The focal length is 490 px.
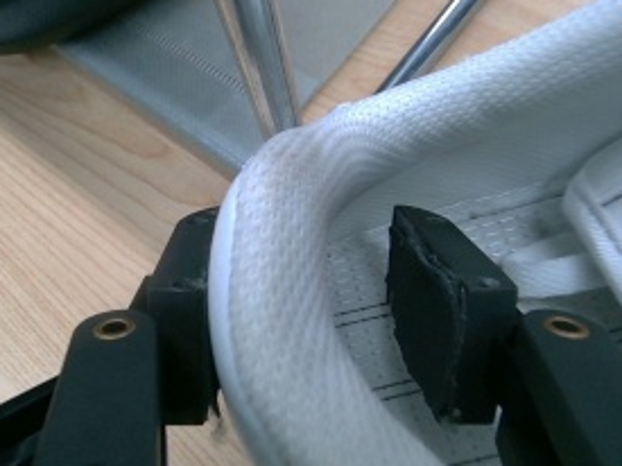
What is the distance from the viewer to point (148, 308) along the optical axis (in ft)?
0.236

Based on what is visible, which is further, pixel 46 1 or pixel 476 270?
pixel 46 1

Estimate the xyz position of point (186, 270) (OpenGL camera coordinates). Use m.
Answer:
(-0.020, -0.006, -0.077)

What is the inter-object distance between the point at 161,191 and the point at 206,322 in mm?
111

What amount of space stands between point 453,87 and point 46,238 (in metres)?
0.150

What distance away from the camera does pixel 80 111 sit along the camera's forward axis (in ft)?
0.623

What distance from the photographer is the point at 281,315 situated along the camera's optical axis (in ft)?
0.237

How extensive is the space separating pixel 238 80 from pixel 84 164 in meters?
0.067

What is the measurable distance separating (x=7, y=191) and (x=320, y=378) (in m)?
0.167

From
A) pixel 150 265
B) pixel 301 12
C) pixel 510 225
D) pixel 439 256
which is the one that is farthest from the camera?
pixel 301 12

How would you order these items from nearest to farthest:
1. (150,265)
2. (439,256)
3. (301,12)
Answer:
(439,256) → (150,265) → (301,12)

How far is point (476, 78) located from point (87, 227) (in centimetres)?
14.0

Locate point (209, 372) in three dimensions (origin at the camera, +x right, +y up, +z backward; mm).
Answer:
(-15, -21, -73)

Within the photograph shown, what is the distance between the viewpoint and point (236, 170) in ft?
0.541

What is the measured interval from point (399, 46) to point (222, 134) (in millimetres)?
71

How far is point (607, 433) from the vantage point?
2.14 inches

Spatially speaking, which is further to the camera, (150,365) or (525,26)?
(525,26)

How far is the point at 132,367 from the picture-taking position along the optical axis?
6.1 cm

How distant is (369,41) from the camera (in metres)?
0.179

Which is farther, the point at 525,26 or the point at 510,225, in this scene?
the point at 525,26

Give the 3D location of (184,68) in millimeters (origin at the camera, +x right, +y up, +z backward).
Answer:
(-48, 63, -182)

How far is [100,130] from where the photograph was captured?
186 mm

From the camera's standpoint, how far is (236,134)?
6.65 inches
